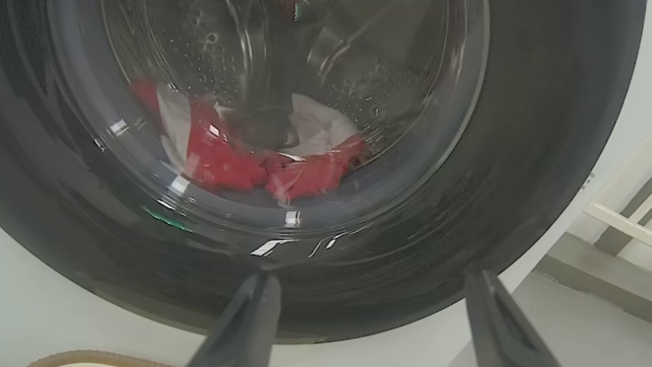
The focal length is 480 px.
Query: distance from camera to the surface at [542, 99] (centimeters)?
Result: It's 33.6 centimeters away.
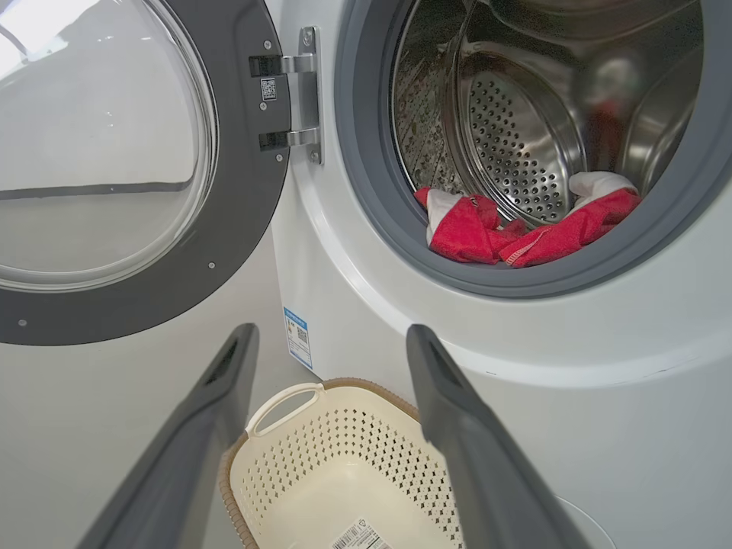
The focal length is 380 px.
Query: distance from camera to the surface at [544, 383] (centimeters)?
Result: It's 35.0 centimeters away.
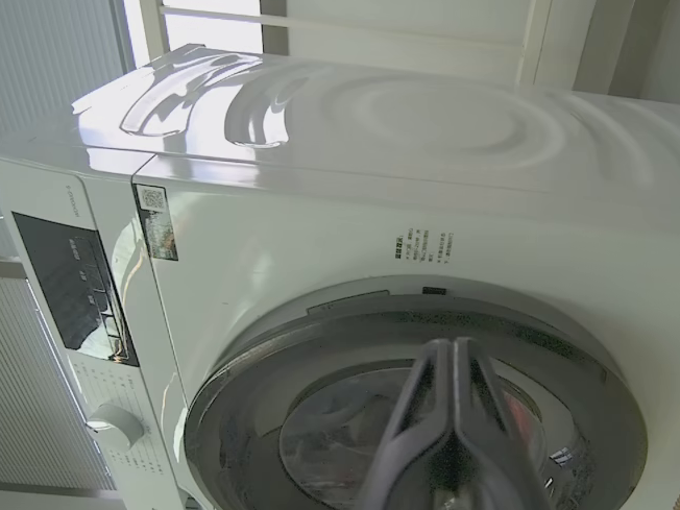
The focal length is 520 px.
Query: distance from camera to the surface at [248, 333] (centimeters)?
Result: It's 49.9 centimeters away.
